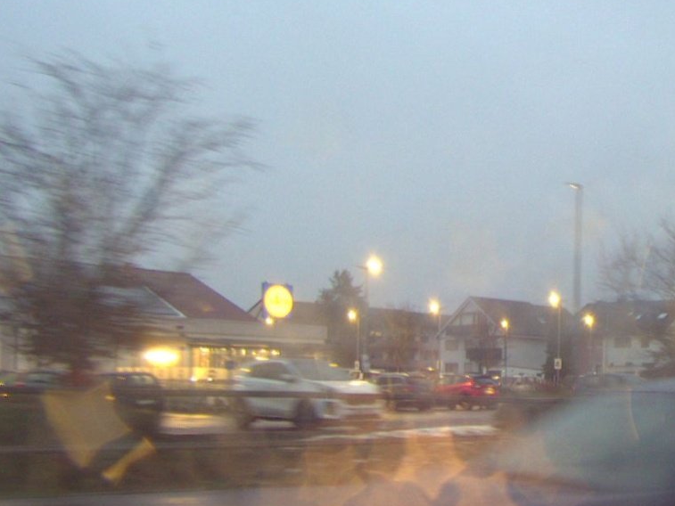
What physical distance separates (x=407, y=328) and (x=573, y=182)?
20059 millimetres

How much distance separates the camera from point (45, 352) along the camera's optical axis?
16501 mm

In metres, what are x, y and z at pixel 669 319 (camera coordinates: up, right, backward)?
(-1.74, 9.43, -23.85)

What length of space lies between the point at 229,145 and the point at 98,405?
524 cm

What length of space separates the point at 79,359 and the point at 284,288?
1447 inches

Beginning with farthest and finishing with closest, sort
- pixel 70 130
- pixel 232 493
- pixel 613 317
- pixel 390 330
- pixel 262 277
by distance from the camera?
pixel 262 277, pixel 390 330, pixel 613 317, pixel 70 130, pixel 232 493

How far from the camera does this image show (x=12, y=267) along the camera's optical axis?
615 inches

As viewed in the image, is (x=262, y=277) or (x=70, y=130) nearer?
(x=70, y=130)

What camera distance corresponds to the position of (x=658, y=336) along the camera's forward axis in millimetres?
25685

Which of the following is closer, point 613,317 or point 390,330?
point 613,317

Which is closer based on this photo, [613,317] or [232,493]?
[232,493]

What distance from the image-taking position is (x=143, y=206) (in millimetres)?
17090

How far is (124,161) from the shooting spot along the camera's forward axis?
17.0m

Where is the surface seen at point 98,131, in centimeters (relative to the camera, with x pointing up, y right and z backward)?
(205, -423, -1737)

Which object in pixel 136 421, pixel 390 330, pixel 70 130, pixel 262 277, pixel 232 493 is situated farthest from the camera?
pixel 262 277

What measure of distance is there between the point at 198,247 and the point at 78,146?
9.56 ft

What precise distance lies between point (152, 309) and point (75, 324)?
1325 mm

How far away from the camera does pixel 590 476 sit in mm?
3380

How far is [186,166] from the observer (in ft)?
59.0

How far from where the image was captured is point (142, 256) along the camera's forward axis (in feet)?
58.4

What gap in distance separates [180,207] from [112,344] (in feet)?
9.44

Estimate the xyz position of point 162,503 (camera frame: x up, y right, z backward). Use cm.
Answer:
(-242, -172, -899)

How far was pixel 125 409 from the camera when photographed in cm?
1702
